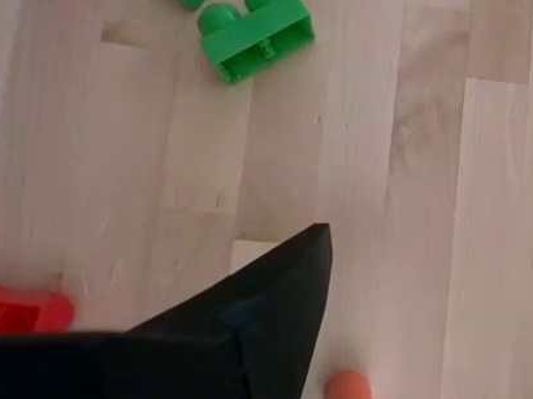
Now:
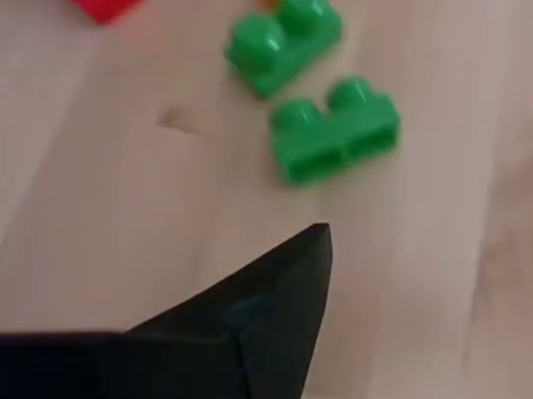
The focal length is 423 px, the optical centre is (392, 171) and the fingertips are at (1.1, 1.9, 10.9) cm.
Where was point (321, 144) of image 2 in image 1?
[246, 43]
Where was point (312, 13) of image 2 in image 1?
out of view
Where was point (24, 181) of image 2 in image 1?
out of view
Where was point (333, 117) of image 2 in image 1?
[252, 16]
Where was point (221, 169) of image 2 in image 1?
[165, 75]
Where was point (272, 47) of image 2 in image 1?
out of view
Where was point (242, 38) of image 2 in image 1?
out of view
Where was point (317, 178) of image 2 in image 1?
[248, 76]
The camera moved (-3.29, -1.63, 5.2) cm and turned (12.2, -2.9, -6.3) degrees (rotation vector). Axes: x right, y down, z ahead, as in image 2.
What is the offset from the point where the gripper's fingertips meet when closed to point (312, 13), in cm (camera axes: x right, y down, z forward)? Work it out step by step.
Match in image 1: out of view, so can't triangulate
Depth ≈ 21.9 cm
Right of the camera = (x - centre x) × depth / focal length = (312 - 392) × 21.9 / 423 = -4.1 cm
Down from the camera = (y - centre y) × depth / focal length = (13 - 171) × 21.9 / 423 = -8.2 cm
Offset = (right, down, depth) - fingertips = (-4.1, -8.2, 21.9) - (1.1, 1.9, 10.9) = (-5.2, -10.1, 11.0) cm
Between the fingers? no
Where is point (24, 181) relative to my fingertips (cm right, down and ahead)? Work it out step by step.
Match in image 1: out of view, so can't triangulate
Depth ≈ 21.4 cm
Right of the camera ≈ -18.8 cm
Down from the camera ≈ 0.5 cm
Offset = (right, down, depth) - fingertips = (-18.8, 0.5, 21.4) - (1.1, 1.9, 10.9) = (-19.9, -1.4, 10.5) cm
Between the fingers? no
